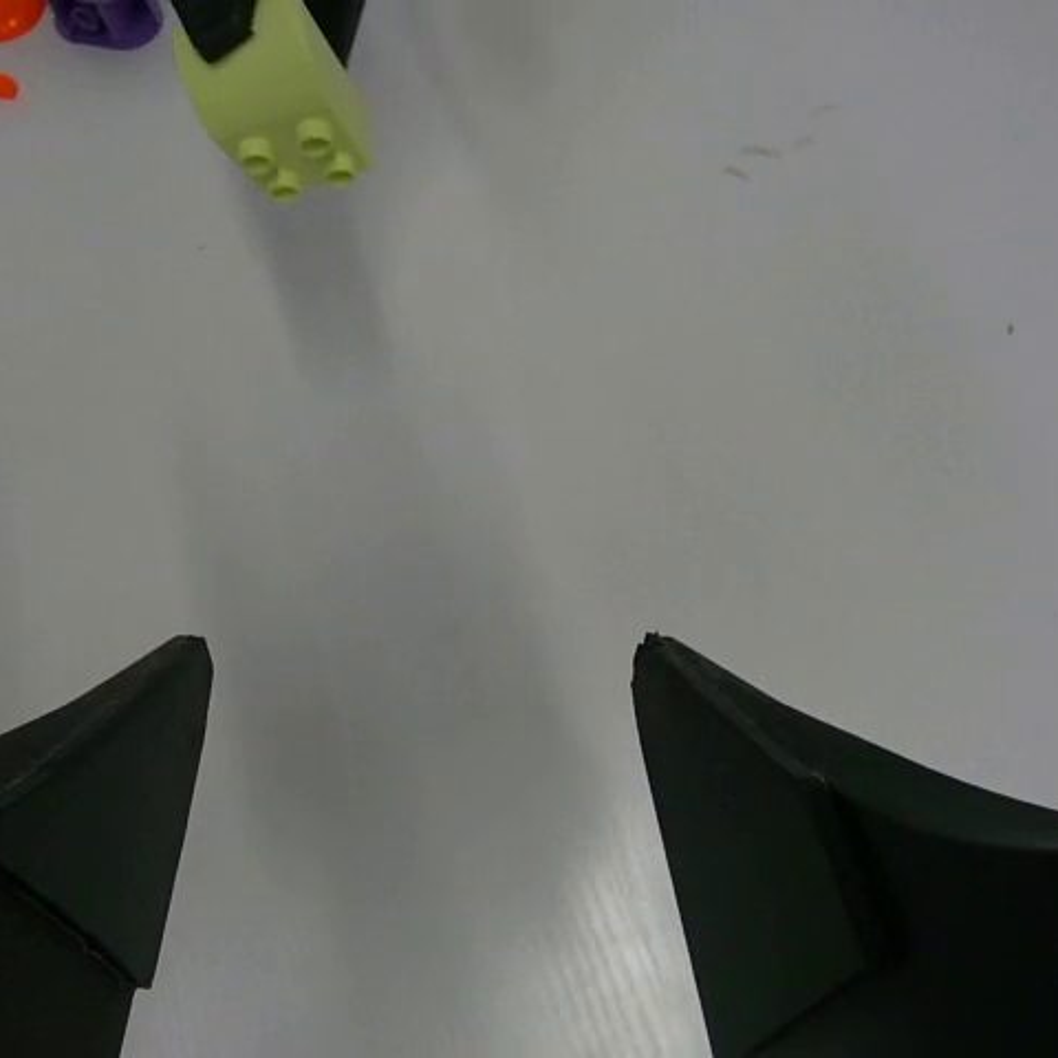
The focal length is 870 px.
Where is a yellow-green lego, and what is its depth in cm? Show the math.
Pixel: (278, 104)
Edges: (209, 132), (344, 72)
Size in pixels = sqrt((344 - 209)**2 + (132 - 72)**2) = 148 px
Physical size ~ 3.7 cm
Depth = focal length * physical size / size in pixels = 870 * 3.7 / 148 = 21.8 cm
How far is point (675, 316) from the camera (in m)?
0.39
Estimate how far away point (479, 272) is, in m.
0.41
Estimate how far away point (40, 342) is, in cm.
41.5
